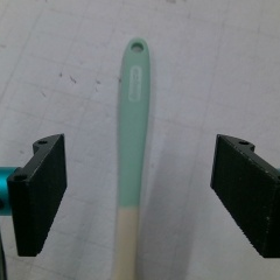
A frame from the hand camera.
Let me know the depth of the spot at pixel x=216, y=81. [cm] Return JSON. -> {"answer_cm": 16.8}
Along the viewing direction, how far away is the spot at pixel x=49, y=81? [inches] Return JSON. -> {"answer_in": 6.3}
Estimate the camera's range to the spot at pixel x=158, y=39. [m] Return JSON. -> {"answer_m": 0.174}
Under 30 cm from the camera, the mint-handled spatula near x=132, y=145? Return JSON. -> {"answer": true}
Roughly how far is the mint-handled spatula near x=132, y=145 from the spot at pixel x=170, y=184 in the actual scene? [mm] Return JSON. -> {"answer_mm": 32}
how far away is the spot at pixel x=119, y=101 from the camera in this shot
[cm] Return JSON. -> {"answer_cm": 15.9}
